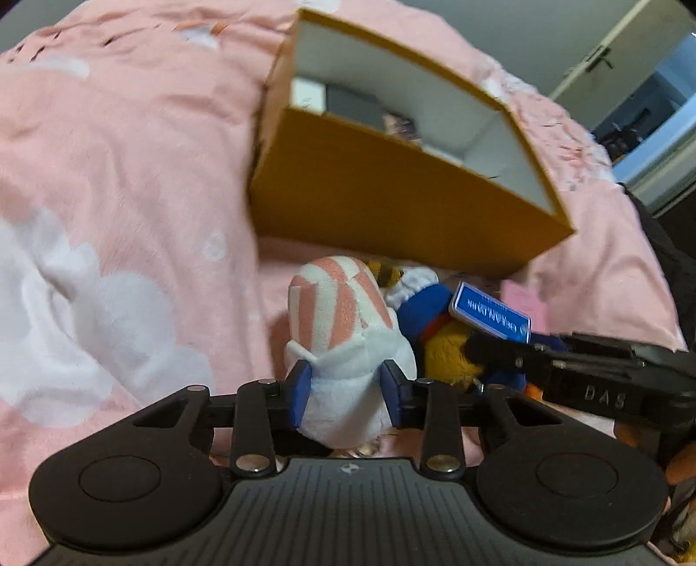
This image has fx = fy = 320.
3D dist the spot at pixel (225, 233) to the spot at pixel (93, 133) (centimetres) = 12
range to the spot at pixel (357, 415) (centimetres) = 14
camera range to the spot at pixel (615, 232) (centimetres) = 30
